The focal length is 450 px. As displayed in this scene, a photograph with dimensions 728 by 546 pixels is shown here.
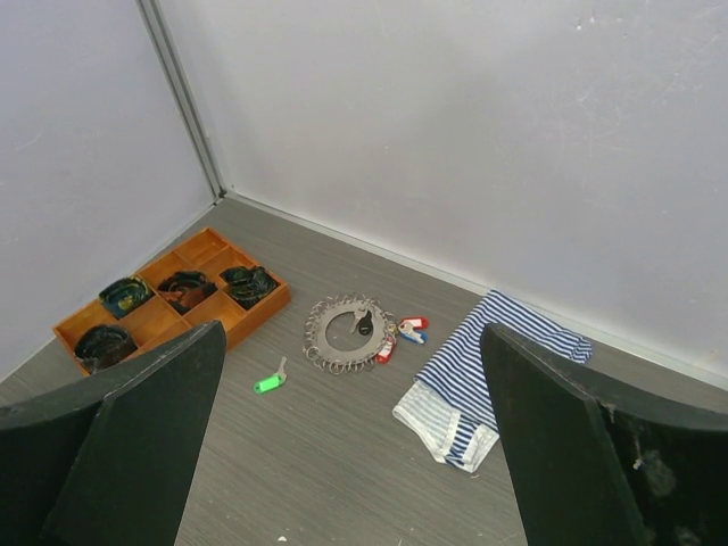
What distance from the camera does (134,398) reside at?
91 millimetres

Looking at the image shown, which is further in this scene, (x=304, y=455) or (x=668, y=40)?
(x=304, y=455)

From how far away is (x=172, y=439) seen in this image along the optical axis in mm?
109

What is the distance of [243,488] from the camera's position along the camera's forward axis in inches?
24.86

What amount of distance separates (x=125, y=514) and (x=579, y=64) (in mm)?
610

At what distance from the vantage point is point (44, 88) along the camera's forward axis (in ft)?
2.421

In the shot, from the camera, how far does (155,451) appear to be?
0.100 meters

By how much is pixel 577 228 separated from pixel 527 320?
0.184m

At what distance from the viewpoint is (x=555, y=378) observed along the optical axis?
9.5 centimetres

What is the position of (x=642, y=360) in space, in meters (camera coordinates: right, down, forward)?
(0.459, 0.132, 0.715)

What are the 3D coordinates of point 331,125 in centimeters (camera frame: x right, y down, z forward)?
(-4.7, -27.1, 79.3)

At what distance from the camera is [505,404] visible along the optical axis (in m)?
0.126

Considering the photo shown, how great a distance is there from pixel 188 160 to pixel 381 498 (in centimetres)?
83.3

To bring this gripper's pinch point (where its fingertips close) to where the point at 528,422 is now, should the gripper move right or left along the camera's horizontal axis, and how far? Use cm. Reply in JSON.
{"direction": "right", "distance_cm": 4.4}

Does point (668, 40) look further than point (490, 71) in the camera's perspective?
No

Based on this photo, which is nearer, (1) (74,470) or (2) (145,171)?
(1) (74,470)

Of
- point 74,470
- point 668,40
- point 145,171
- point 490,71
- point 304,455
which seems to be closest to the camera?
point 74,470

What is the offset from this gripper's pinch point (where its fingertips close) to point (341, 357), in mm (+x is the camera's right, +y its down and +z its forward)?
(-25, 118, 613)

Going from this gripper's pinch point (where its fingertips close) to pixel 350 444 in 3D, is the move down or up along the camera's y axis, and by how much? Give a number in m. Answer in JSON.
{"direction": "down", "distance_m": 0.229}

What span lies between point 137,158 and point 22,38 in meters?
0.272

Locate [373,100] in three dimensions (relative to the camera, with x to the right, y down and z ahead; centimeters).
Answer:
(2.5, -28.3, 71.0)

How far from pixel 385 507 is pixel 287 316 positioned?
37.3 cm

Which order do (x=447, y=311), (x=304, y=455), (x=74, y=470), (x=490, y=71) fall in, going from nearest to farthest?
(x=74, y=470) → (x=490, y=71) → (x=304, y=455) → (x=447, y=311)

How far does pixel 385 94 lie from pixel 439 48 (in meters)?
0.119

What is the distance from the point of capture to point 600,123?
0.551 m

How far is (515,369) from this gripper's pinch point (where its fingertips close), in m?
0.054

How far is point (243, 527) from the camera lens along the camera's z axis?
1.959ft
